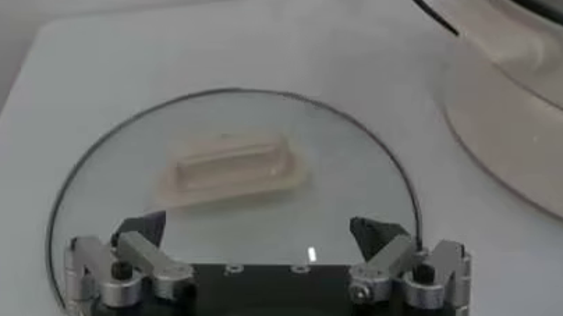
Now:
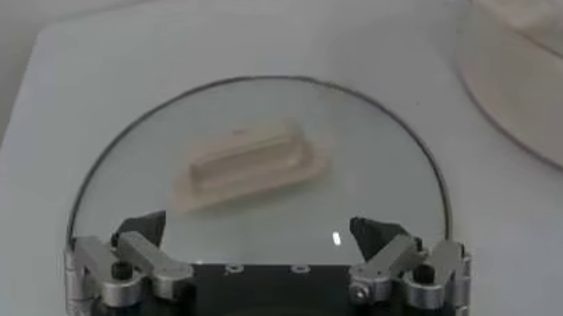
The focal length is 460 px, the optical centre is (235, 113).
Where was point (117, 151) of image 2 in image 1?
[106, 148]
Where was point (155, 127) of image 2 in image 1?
[145, 128]
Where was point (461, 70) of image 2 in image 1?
[444, 101]
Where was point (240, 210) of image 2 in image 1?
[220, 214]
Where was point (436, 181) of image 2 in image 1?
[411, 203]
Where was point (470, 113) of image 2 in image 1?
[448, 142]
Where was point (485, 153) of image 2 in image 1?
[460, 181]
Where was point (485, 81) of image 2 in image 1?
[465, 113]
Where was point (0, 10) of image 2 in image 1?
[4, 3]
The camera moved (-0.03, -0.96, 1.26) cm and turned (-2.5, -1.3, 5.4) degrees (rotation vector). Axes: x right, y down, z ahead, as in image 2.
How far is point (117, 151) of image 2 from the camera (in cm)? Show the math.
Match in image 1: (106, 148)
Lens distortion: small
Without the rotation = (106, 148) rotated by (2.5, 1.3, -5.4) degrees = (120, 139)
Parallax in y = 139 − 151 = -12 px
Pixels from centre = 139 − 113 = 26 px
Depth = (focal length × move down − pixels from centre × move ahead) / parallax = (460 × (-0.96) − 26 × 1.26) / (-12) = (-441.6 − 32.76) / (-12) = -474.36 / (-12) = 39.5 cm
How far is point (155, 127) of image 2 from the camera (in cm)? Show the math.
Match in image 1: (145, 128)
Lens distortion: small
Without the rotation = (145, 128) rotated by (2.5, 1.3, -5.4) degrees = (157, 116)
Parallax in y = 116 − 127 = -11 px
Pixels from centre = 116 − 113 = 3 px
Depth = (focal length × move down − pixels from centre × move ahead) / parallax = (460 × (-0.96) − 3 × 1.26) / (-11) = (-441.6 − 3.78) / (-11) = -445.38 / (-11) = 40.5 cm
